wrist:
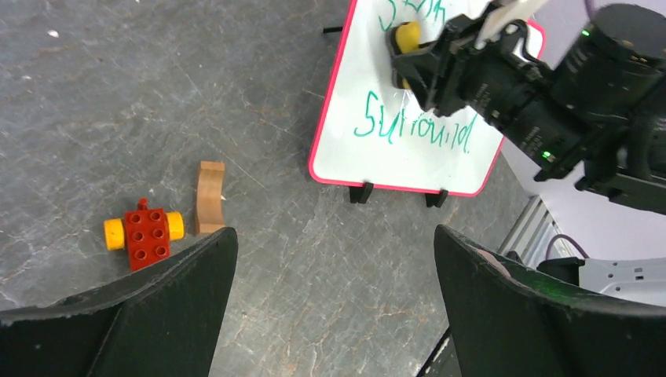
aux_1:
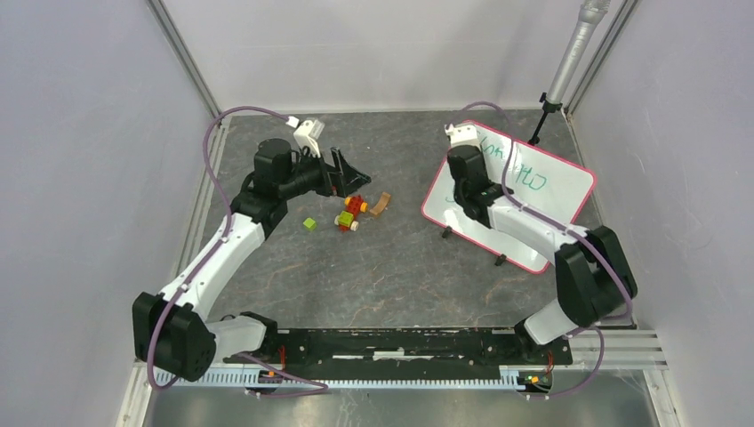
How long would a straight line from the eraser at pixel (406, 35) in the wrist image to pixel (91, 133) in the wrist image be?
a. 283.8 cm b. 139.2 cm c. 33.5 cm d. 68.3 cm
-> c. 33.5 cm
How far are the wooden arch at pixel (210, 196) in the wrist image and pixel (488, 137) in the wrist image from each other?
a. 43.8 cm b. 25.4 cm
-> a. 43.8 cm
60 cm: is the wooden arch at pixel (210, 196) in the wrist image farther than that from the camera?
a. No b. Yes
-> a. No
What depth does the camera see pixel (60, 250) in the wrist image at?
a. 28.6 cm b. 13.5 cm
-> a. 28.6 cm
